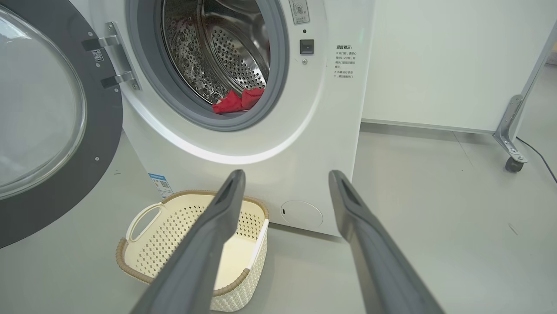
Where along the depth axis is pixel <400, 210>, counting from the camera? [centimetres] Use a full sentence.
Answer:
Seen from the camera, pixel <400, 210> lies at a depth of 59.4 cm.
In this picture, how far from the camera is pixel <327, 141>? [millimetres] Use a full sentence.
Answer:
Measured from the camera, pixel <327, 141> is 377 mm away.
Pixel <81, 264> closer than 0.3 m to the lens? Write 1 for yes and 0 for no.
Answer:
0
